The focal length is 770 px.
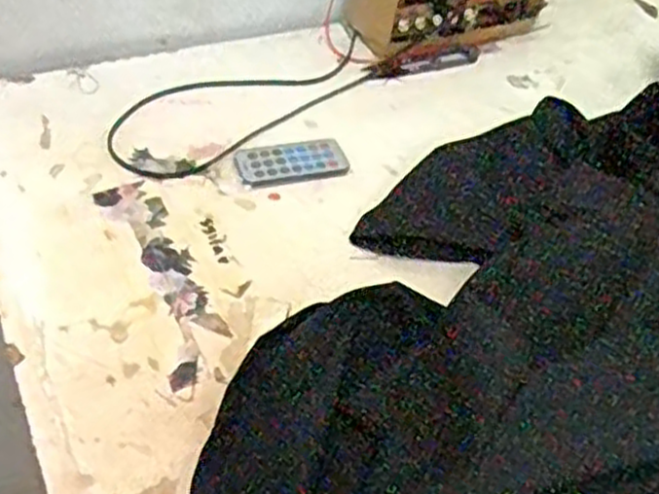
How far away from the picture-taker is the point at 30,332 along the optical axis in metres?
0.467

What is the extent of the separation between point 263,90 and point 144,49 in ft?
0.379

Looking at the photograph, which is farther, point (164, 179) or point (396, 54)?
point (396, 54)

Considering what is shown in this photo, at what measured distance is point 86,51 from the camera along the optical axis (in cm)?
65.5

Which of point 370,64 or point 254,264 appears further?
point 370,64

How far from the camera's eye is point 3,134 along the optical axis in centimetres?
57.9

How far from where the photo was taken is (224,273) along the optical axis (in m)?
0.517

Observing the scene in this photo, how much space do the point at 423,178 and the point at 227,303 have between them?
0.177 metres

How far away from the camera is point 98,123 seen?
0.598 m

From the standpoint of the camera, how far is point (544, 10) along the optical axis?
76.6cm

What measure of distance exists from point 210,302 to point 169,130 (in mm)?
173

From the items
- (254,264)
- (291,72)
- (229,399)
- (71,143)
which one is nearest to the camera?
(229,399)

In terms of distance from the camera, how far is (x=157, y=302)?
1.614 feet

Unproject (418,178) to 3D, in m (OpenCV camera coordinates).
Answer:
(0.065, -0.051, 0.568)

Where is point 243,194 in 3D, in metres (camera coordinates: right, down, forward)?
(-0.063, -0.038, 0.564)

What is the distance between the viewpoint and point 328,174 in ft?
1.926

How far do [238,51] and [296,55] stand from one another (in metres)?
0.054

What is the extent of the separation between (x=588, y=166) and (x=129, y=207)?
0.327 m

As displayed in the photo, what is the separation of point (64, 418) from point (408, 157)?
32.9 cm

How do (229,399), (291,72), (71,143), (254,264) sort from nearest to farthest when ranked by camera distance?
1. (229,399)
2. (254,264)
3. (71,143)
4. (291,72)

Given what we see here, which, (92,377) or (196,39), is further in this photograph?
(196,39)

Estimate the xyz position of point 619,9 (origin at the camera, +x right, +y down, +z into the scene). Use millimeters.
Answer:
(302, -248, 808)

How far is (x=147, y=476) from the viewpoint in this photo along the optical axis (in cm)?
41.0
